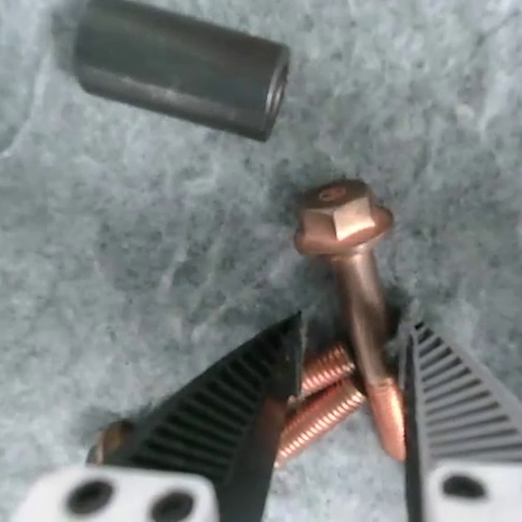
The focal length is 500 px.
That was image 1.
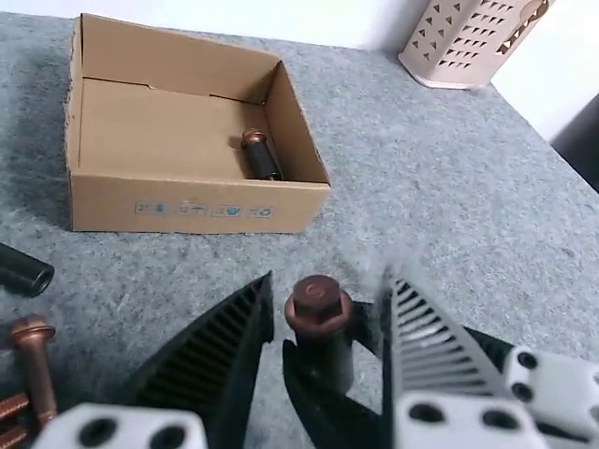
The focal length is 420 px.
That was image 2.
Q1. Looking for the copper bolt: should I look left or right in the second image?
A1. left

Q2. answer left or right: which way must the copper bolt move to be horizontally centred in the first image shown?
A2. left

